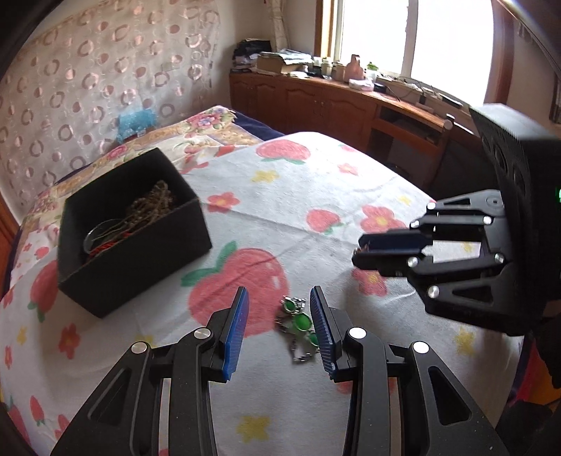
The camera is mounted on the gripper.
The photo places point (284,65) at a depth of 121.4cm.
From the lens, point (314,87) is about 115.2cm away.
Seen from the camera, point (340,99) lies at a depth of 107.4cm.
